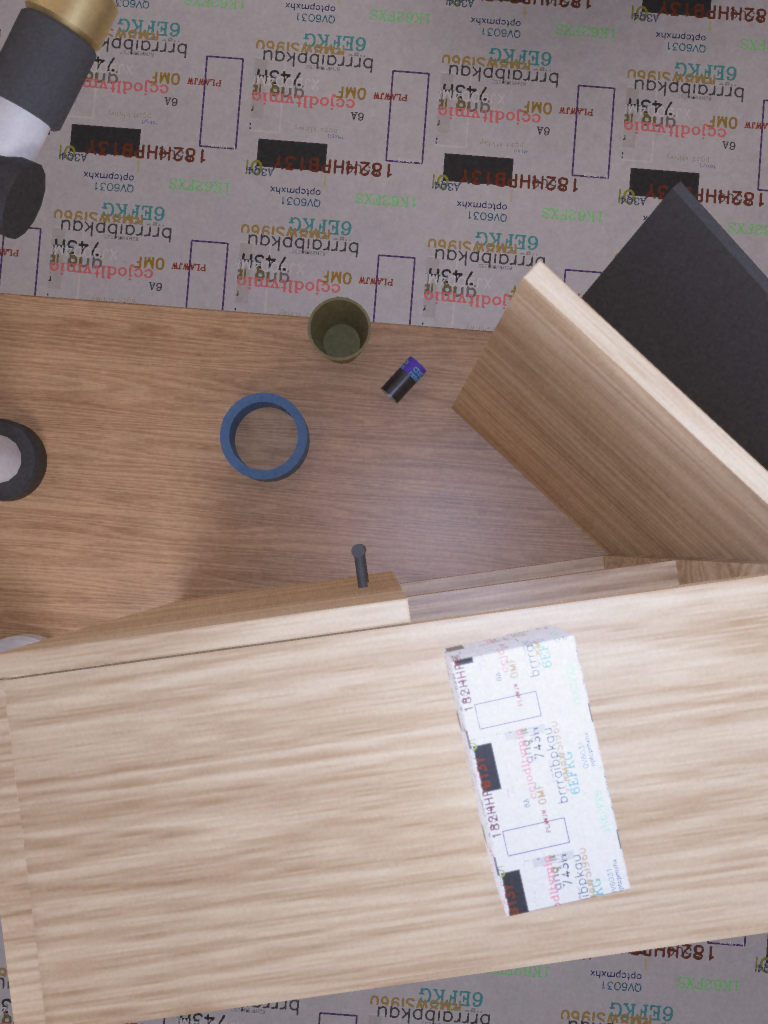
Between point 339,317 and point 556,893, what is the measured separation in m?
0.784

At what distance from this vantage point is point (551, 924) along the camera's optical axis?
1.957 feet

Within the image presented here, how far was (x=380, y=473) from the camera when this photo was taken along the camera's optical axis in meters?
1.201

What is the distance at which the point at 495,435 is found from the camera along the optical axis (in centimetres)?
112.3

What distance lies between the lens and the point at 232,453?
3.781 ft

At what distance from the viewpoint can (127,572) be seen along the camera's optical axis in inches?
47.07

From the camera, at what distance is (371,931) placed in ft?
1.955

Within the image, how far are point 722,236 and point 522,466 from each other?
0.430 metres

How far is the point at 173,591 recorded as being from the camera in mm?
1195

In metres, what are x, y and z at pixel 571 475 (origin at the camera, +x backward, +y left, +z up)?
(-0.982, -0.177, 0.034)

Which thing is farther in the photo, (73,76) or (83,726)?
(73,76)

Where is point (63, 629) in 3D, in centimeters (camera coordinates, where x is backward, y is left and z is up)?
(-119.3, 36.7, -13.4)

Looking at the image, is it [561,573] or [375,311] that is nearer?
[561,573]

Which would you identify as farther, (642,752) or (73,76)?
(73,76)

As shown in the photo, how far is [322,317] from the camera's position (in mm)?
1155

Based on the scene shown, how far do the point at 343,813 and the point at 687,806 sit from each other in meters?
0.198

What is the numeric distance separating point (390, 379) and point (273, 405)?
136mm
